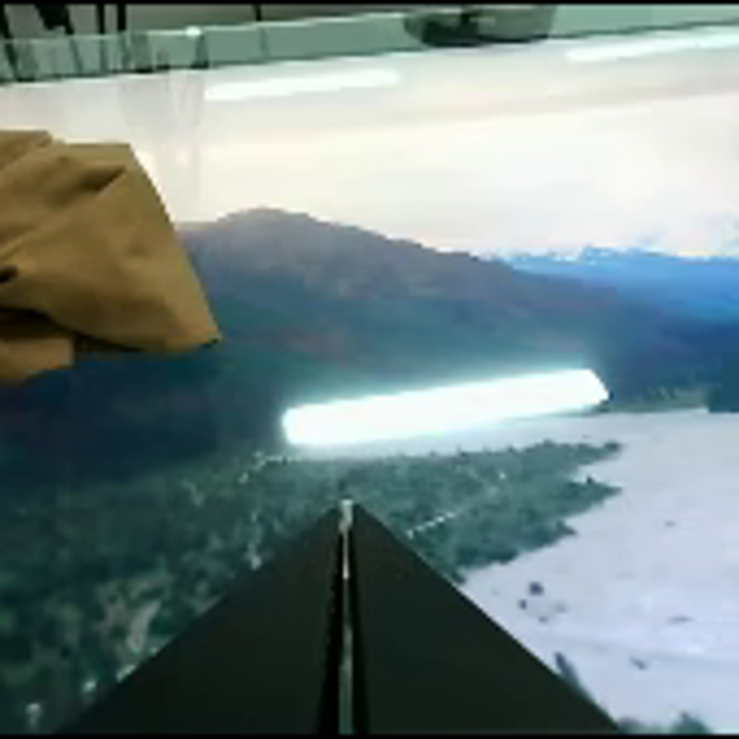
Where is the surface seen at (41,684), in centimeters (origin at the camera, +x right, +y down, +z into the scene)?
(-14.1, 13.6, 44.3)

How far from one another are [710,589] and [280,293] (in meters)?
0.33

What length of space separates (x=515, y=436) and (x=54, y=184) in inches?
12.10

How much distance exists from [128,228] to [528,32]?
1.998 feet

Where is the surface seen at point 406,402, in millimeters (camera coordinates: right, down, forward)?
(21, 19, 598)

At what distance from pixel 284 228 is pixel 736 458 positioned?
13.89 inches

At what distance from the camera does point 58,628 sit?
1.532ft

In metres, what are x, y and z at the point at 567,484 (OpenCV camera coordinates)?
(0.103, 0.060, 0.546)

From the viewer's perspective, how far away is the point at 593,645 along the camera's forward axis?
0.46 meters

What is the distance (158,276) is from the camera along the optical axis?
59.8 cm

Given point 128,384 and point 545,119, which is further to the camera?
point 545,119

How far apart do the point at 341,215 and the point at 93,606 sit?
0.38 metres

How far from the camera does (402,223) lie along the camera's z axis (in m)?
0.76

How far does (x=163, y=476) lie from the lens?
547 mm

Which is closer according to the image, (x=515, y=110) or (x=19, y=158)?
(x=19, y=158)

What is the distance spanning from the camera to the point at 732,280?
0.70 meters

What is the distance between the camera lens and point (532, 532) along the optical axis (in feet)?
1.70

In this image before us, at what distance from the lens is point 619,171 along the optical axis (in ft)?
2.71

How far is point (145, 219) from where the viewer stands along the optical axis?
2.009ft

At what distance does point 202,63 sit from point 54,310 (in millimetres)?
502
